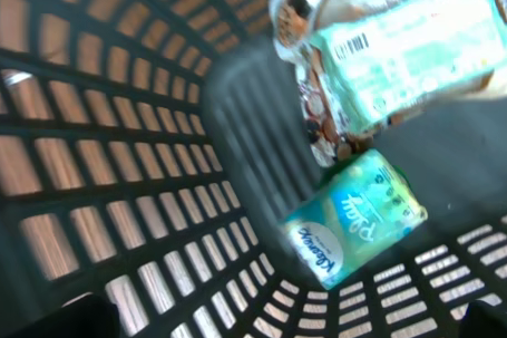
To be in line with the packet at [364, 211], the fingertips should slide 0.05 meters to the right.
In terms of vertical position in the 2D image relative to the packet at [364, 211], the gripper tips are further down.
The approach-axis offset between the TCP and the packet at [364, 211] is 0.11 meters.
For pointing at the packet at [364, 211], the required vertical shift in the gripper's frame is down.
